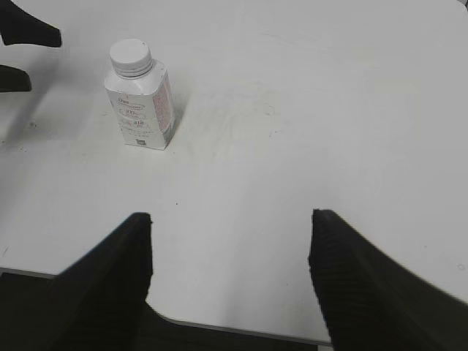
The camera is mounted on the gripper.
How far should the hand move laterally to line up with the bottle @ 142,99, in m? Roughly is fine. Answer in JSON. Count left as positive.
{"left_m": 0.09}

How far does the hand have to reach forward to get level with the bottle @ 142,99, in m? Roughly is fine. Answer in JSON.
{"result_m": 0.26}

